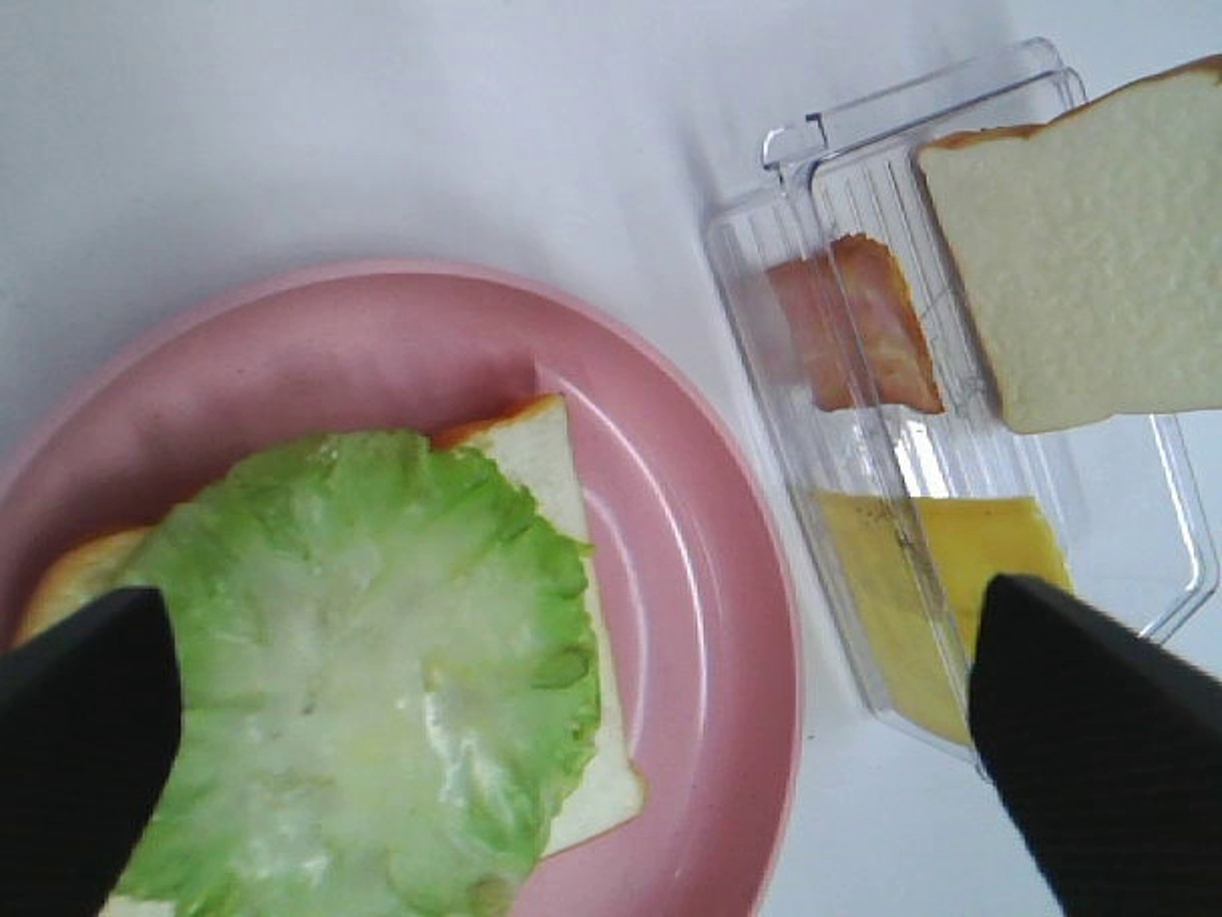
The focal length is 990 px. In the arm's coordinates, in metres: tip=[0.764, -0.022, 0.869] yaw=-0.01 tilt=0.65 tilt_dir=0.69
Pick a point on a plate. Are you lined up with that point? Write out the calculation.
Plate: pixel (425, 344)
Where the gripper would land, going straight down: (317, 554)
Error right in the picture ≈ 0.030 m
Error up in the picture ≈ 0.047 m
Picture right, in the arm's axes = (cos(yaw), sin(yaw)) = (cos(-0.01), sin(-0.01)) = (1.000, -0.010)
Picture up, in the arm's axes = (-sin(yaw), cos(yaw)) = (0.010, 1.000)
Move = error right × picture right + error up × picture up = 0.030 × (1.000, -0.010) + 0.047 × (0.010, 1.000) = (0.030, 0.047) m
Goal = tip + move = (0.764, -0.022) + (0.030, 0.047) = (0.794, 0.025) m
Distance to move = √(0.030² + 0.047²) = 0.056 m
Lined up (within 0.02 m)? 0.056 ≥ 0.02, so no
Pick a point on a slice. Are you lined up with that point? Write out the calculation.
Slice: pixel (1082, 228)
Where the gripper would land, going straight down: (317, 554)
Error right in the picture ≈ 0.234 m
Error up in the picture ≈ 0.093 m
Picture right, in the arm's axes = (cos(yaw), sin(yaw)) = (cos(-0.01), sin(-0.01)) = (1.000, -0.010)
Picture up, in the arm's axes = (-sin(yaw), cos(yaw)) = (0.010, 1.000)
Move = error right × picture right + error up × picture up = 0.234 × (1.000, -0.010) + 0.093 × (0.010, 1.000) = (0.235, 0.091) m
Goal = tip + move = (0.764, -0.022) + (0.235, 0.091) = (0.999, 0.069) m
Distance to move = √(0.235² + 0.091²) = 0.252 m
Lined up (within 0.02 m)? 0.252 ≥ 0.02, so no
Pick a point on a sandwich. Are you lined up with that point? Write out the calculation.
Sandwich: pixel (402, 720)
Where the gripper would land, going straight down: (317, 554)
Error right in the picture ≈ 0.019 m
Error up in the picture ≈ -0.037 m
Picture right, in the arm's axes = (cos(yaw), sin(yaw)) = (cos(-0.01), sin(-0.01)) = (1.000, -0.010)
Picture up, in the arm's axes = (-sin(yaw), cos(yaw)) = (0.010, 1.000)
Move = error right × picture right + error up × picture up = 0.019 × (1.000, -0.010) + (-0.037) × (0.010, 1.000) = (0.019, -0.037) m
Goal = tip + move = (0.764, -0.022) + (0.019, -0.037) = (0.783, -0.059) m
Distance to move = √(0.019² + (-0.037)²) = 0.042 m
Lined up (within 0.02 m)? 0.042 ≥ 0.02, so no
